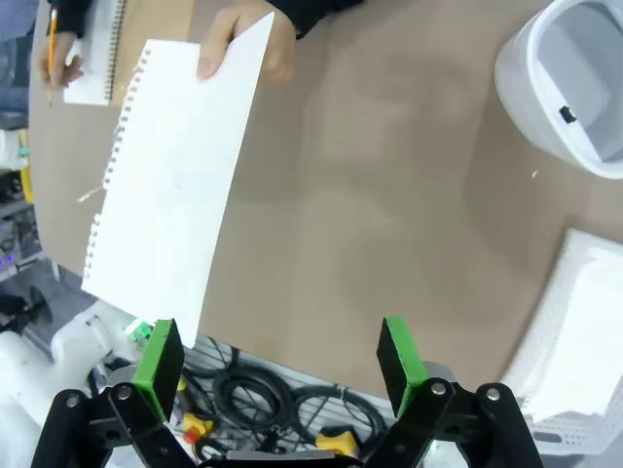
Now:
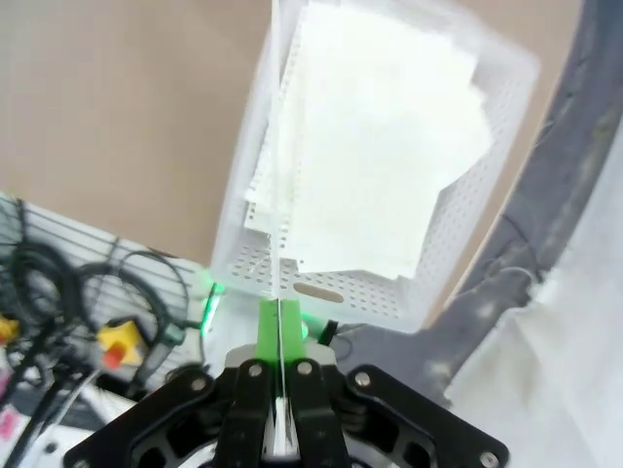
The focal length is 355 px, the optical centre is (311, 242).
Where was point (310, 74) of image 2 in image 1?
[566, 297]
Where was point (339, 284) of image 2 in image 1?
[557, 425]
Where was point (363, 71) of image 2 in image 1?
[600, 291]
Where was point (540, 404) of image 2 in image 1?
out of view
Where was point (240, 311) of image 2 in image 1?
hidden
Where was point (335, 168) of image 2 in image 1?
[570, 356]
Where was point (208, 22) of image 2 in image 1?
[490, 251]
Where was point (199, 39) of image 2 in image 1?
[481, 264]
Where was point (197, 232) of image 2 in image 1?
hidden
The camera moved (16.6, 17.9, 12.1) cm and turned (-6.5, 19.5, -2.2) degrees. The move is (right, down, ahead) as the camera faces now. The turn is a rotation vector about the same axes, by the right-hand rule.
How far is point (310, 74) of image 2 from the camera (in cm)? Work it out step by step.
In image 1: (566, 297)
Lens distortion: too large to triangulate
Depth by eye: about 29.4 cm
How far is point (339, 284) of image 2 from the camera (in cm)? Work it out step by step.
In image 1: (557, 425)
Lens distortion: too large to triangulate
Depth by eye: about 37.1 cm
